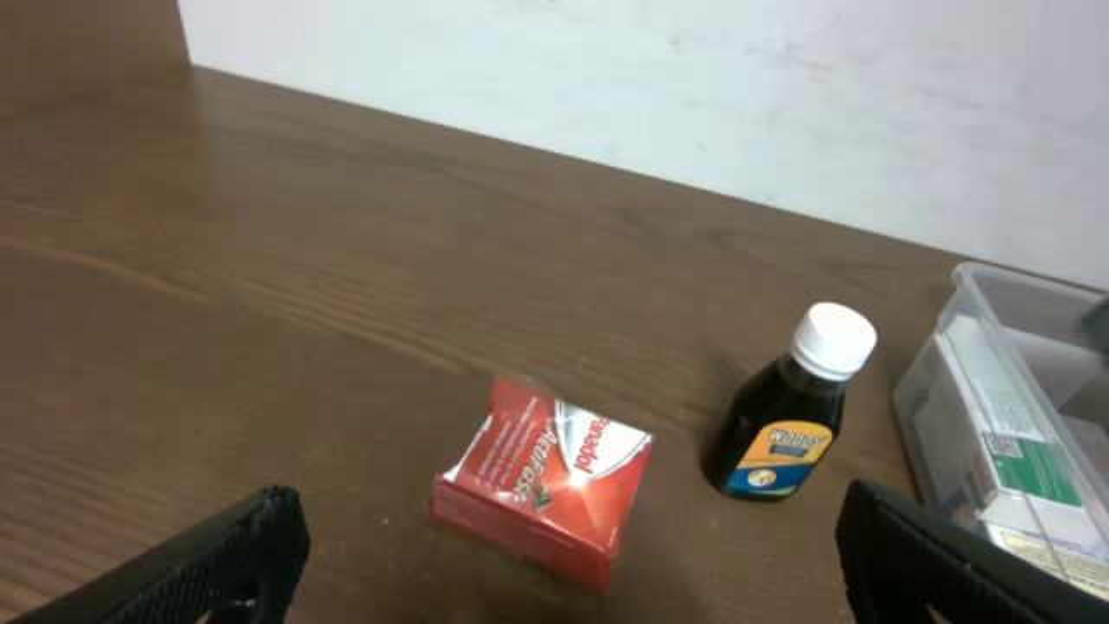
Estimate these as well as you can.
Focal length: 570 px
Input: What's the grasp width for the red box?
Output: 74 mm
